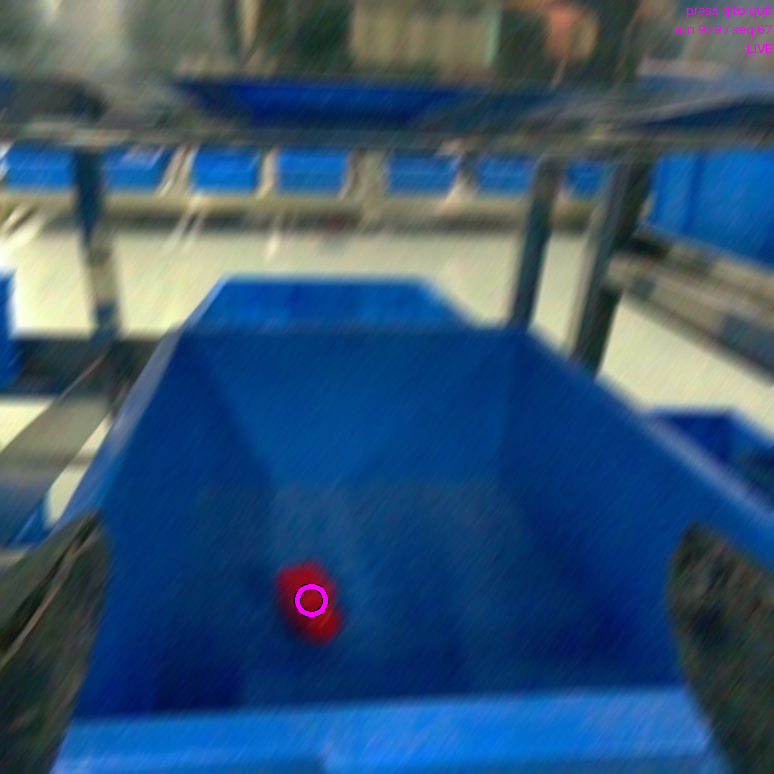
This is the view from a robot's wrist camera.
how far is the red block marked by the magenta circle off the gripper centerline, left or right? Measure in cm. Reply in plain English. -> The sideways correction needed to align the end effector with the red block marked by the magenta circle is 2.3cm to the left.
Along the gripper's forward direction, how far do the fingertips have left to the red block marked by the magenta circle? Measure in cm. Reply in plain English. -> The red block marked by the magenta circle lies ahead of the gripper tips, along the gripper axis, by 25.8cm.
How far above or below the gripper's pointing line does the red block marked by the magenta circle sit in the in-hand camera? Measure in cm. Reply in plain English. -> In the wrist camera image, the vertical offset of the red block marked by the magenta circle from the gripper's pointing line is 30.1cm down.
